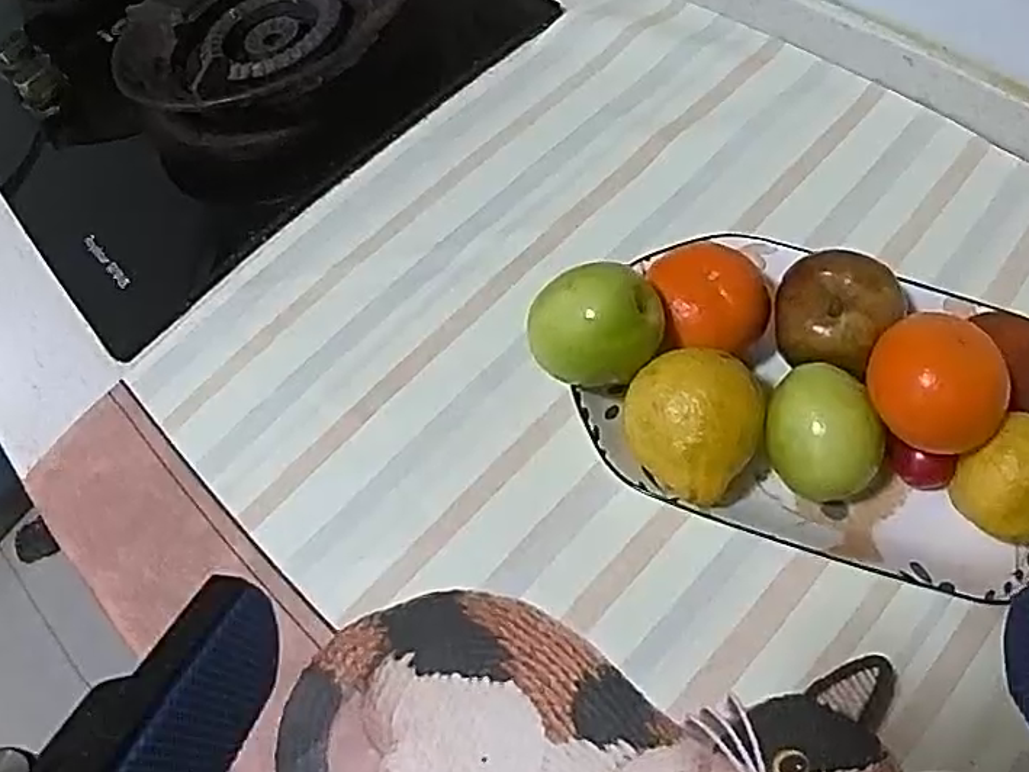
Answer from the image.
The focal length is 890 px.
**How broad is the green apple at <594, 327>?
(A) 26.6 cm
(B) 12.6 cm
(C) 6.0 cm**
C

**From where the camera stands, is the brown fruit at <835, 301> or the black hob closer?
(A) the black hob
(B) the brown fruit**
B

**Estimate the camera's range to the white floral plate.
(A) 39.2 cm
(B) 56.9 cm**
A

